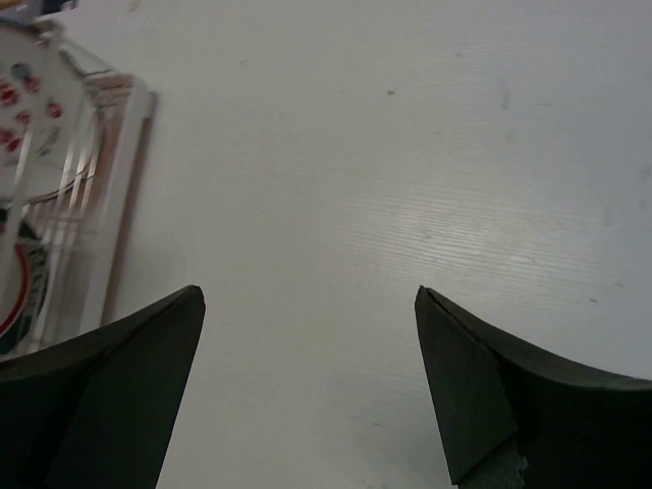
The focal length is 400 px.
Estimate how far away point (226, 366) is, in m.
0.439
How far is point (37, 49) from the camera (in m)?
0.452
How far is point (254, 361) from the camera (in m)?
0.426
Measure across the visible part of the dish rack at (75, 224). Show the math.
Physical span ≈ 13.0 cm
Opposite edges: (14, 188), (124, 209)
Span in the image = √((124 − 14)² + (209 − 188)²) = 112 px
